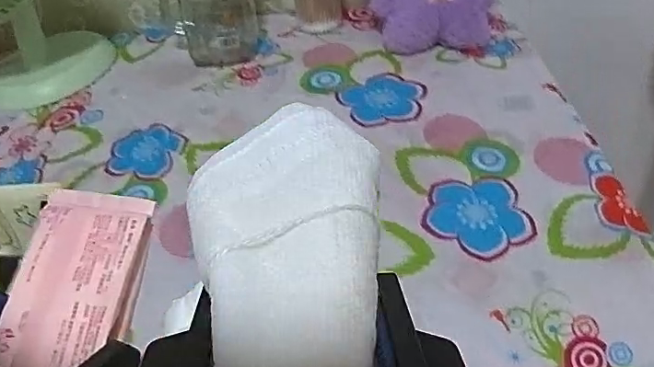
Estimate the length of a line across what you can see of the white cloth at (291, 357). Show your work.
Actual size ≈ 2.7 cm
Edges: (213, 357), (374, 357)
Size in pixels = 374 − 213 = 161 px
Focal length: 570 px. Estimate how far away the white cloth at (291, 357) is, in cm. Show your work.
Depth = focal length × actual size / size in pixels = 570 × 2.7 / 161 = 9.6 cm
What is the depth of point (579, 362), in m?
0.28
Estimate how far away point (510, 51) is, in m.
0.57
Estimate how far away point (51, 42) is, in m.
0.68
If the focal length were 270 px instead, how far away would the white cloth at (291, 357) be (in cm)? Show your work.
Depth = focal length × actual size / size in pixels = 270 × 2.7 / 161 = 4.5 cm
